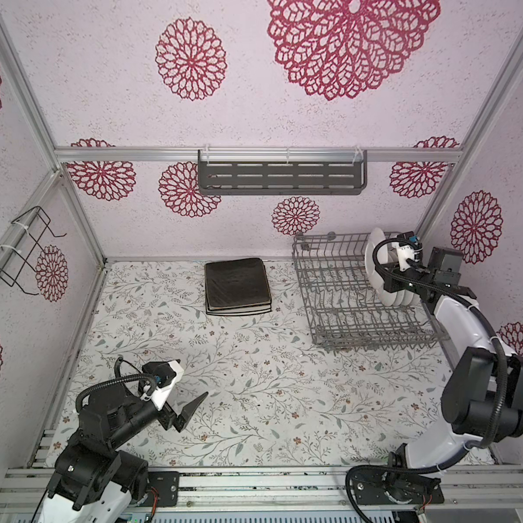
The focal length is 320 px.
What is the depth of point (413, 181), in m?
1.042
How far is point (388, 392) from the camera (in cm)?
91.2
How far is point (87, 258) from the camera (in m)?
1.197
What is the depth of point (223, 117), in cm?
88.1
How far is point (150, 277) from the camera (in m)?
1.183
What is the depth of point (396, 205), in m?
1.115
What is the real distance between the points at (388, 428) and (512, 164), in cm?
73.2
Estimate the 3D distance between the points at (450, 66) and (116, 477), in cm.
120.6
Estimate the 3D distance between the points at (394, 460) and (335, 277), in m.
0.637
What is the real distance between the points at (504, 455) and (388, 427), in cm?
30.3
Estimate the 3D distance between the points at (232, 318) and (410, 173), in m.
0.728
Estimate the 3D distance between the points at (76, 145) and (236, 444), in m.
0.939
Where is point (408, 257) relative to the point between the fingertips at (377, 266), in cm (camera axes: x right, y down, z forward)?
2.5, -1.3, -11.8
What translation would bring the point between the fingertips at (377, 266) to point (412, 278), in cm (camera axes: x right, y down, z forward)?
2.9, 3.9, -13.3
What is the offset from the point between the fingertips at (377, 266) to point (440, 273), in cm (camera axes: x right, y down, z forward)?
5.0, 2.9, -20.5
